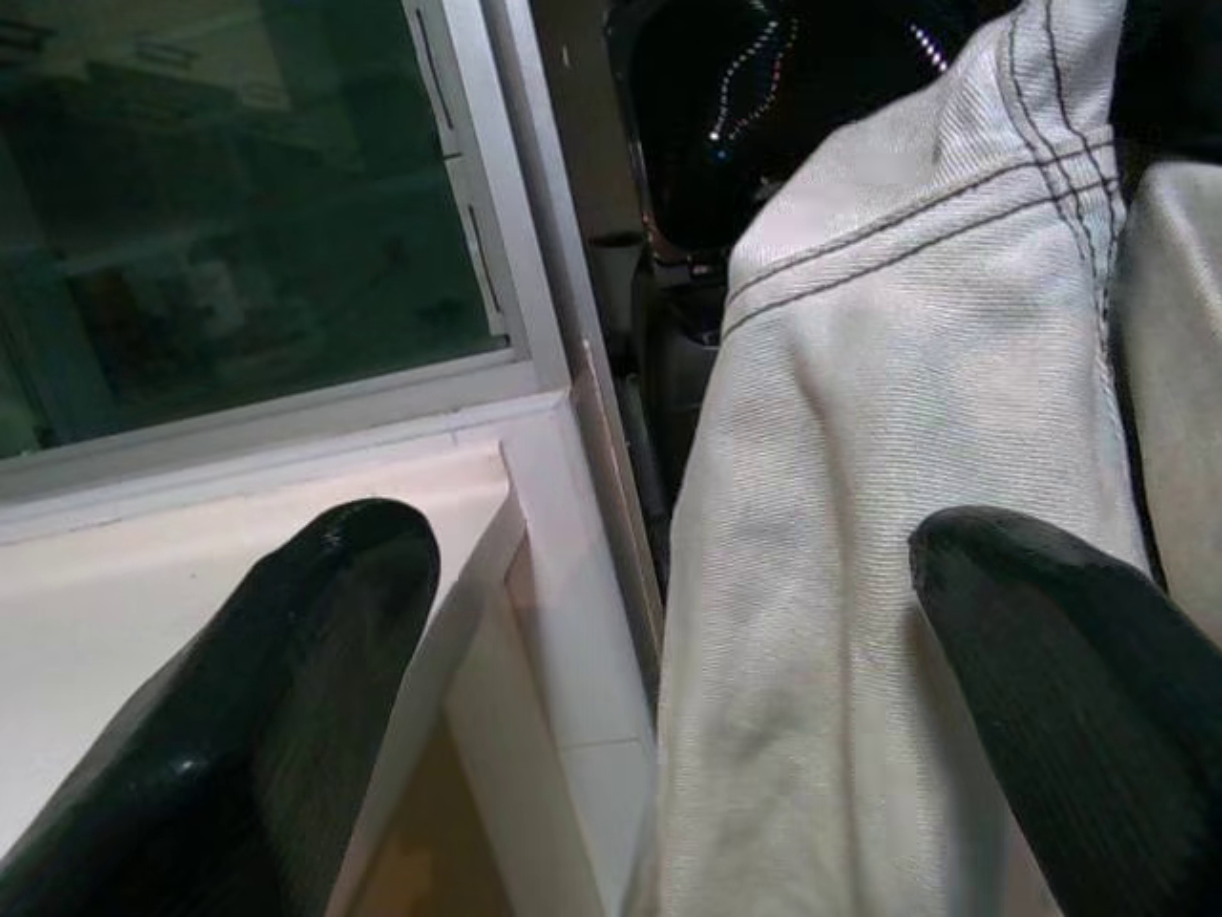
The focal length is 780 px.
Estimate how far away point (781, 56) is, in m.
0.835
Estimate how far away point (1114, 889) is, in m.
0.066
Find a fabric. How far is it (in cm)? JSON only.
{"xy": [909, 371], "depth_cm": 11.4}
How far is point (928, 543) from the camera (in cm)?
9.6
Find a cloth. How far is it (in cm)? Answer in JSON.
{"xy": [1169, 272], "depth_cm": 10.8}
